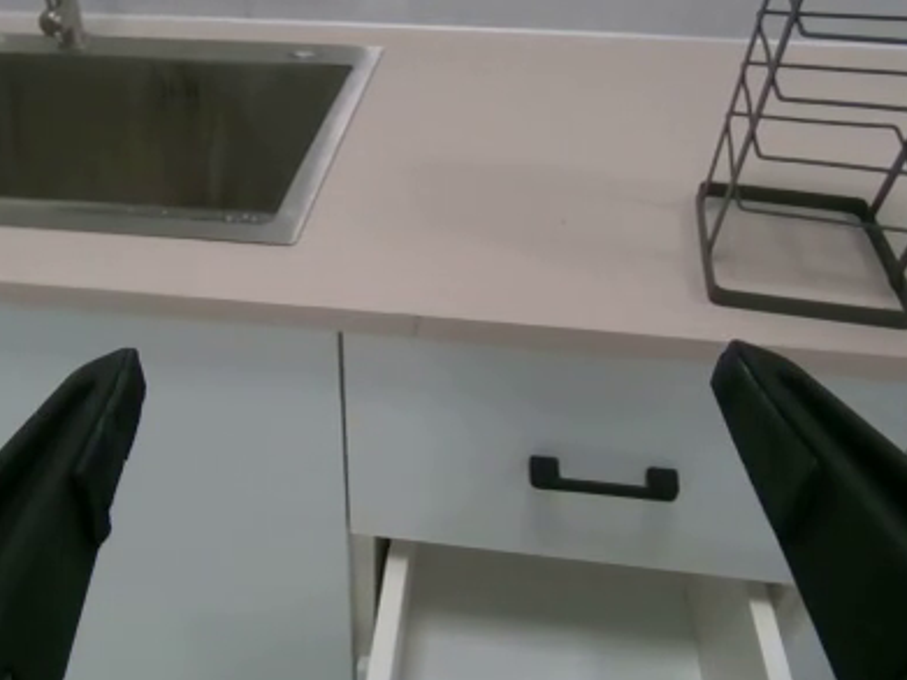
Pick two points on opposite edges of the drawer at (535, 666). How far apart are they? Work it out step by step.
Actual span ≈ 33.1 cm
Edge pixels: (366, 668), (786, 665)
Span in pixels = sqrt((786 - 366)^2 + (668 - 665)^2) = 420 px
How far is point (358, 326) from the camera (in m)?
0.471
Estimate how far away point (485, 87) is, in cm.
77.5
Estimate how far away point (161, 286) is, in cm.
48.4
